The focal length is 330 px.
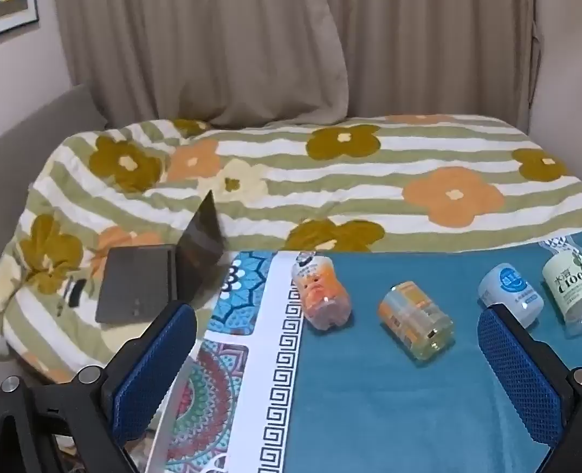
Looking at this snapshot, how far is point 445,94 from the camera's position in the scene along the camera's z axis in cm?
131.3

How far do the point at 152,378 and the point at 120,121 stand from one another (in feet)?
5.65

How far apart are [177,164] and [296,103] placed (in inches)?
22.36

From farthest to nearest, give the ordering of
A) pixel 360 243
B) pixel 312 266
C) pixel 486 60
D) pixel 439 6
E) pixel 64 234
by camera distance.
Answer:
pixel 486 60, pixel 439 6, pixel 64 234, pixel 360 243, pixel 312 266

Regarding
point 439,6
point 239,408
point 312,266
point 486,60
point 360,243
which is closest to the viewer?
point 239,408

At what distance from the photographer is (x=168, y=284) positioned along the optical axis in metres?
0.80

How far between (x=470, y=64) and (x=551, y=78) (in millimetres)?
387

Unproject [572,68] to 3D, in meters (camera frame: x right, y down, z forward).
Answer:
(1.046, -0.626, 0.803)

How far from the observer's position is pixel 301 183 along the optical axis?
102.7cm

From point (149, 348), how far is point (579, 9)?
145.3 cm

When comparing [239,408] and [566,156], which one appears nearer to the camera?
[239,408]

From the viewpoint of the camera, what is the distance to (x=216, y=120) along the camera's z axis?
1.57 m

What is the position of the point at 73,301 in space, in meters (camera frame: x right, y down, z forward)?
(-0.593, 0.184, 0.753)

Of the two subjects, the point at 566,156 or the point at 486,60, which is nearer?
the point at 566,156

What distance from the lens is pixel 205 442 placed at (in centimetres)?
31.5

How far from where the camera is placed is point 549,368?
0.201 feet

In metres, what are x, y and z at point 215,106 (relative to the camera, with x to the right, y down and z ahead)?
(-0.385, -0.623, 1.522)

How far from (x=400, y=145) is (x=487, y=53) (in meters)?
0.72

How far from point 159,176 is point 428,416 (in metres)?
1.21

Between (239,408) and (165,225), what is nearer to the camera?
(239,408)

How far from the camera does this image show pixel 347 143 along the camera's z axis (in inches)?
44.19

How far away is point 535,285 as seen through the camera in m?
0.38

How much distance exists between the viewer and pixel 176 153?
1.30 meters
